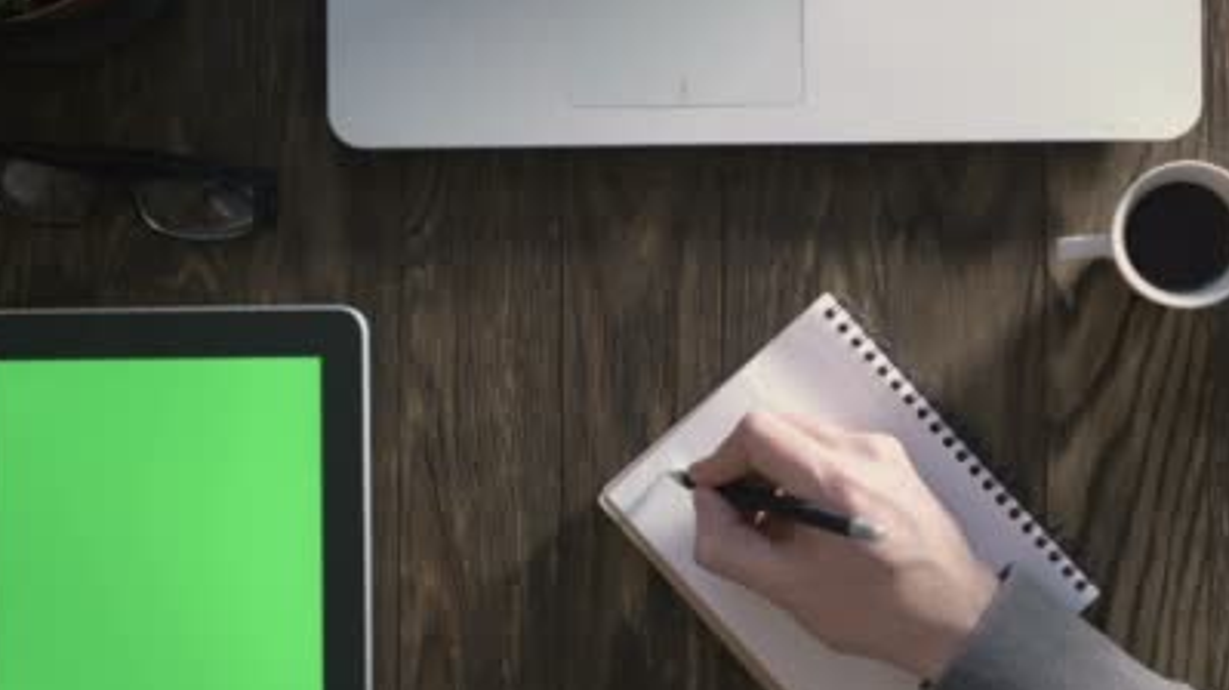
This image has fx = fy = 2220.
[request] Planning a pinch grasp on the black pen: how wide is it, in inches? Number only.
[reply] 0.3
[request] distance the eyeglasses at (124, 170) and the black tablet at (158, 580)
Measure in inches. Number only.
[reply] 7.0
